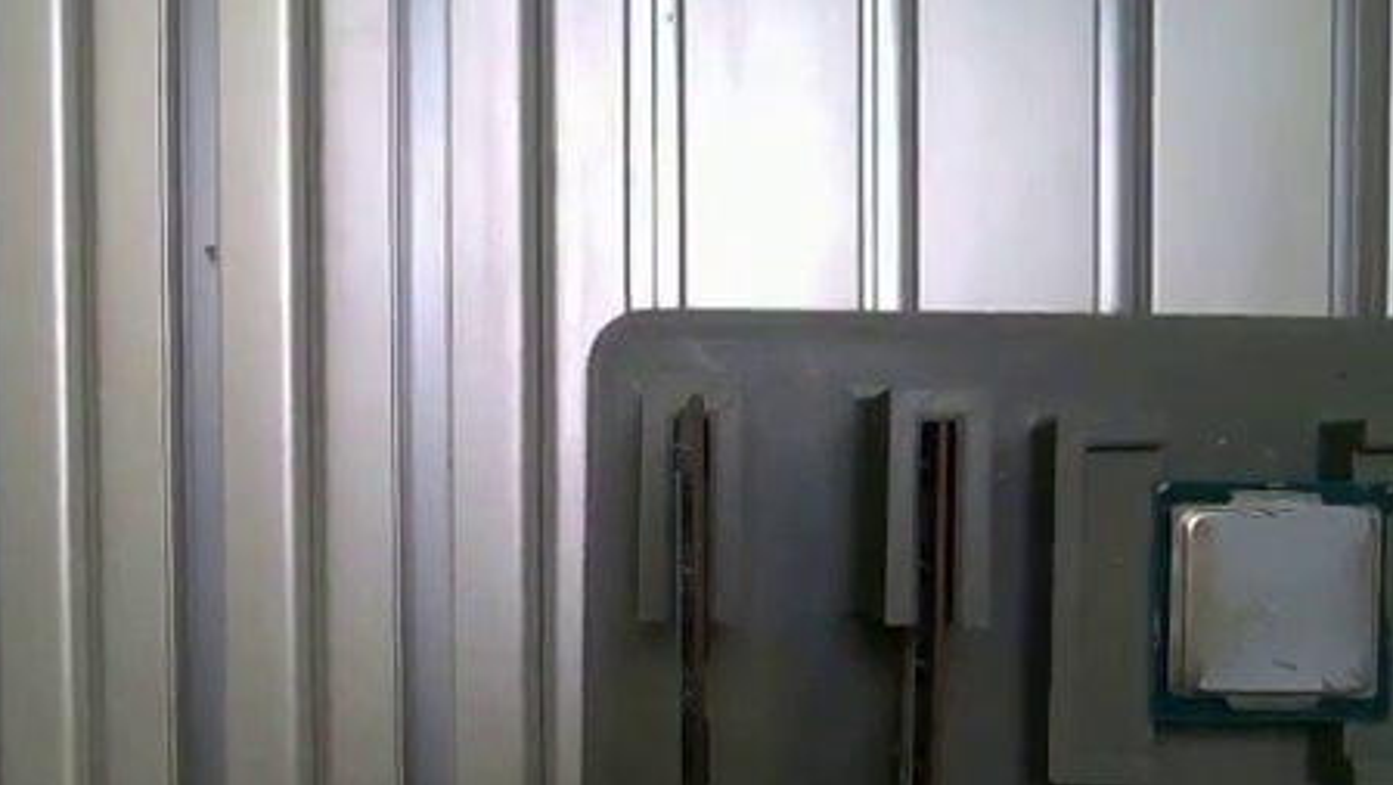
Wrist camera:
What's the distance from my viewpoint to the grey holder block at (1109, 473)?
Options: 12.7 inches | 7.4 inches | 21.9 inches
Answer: 7.4 inches
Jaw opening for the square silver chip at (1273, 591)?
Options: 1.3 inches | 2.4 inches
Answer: 1.3 inches
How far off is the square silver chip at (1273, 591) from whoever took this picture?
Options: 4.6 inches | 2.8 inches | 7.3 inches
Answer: 7.3 inches
